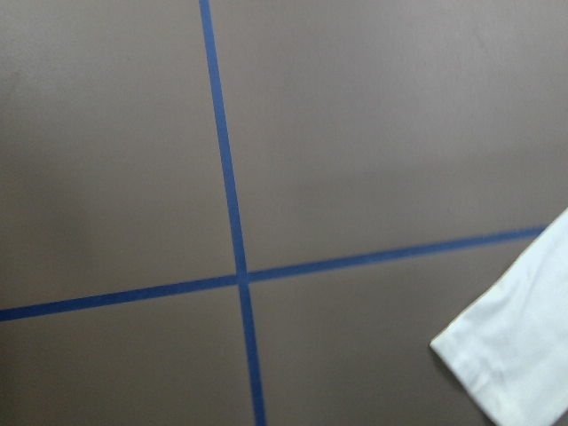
The camera is separated from point (x=366, y=392) by thirty-six centimetres.
The distance of point (x=194, y=231) from point (x=70, y=63) is about twenty-one centimetres.
The range from the camera to point (x=400, y=42) is forty-three centimetres.
The distance from point (x=304, y=188) to point (x=400, y=42) is nineteen centimetres.
The depth at point (x=35, y=114) is forty centimetres.
The camera is separated from point (x=309, y=315) by thirty-seven centimetres.
